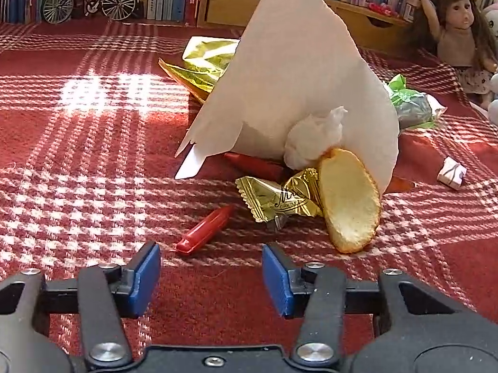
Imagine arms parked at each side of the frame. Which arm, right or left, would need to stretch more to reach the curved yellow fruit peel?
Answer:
left
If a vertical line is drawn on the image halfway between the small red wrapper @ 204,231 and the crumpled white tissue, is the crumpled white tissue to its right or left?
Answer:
right
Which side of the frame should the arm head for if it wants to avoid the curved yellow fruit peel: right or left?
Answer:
left
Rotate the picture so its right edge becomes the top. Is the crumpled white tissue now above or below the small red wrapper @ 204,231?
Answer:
above
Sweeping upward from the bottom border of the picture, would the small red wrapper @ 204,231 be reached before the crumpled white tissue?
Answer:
yes
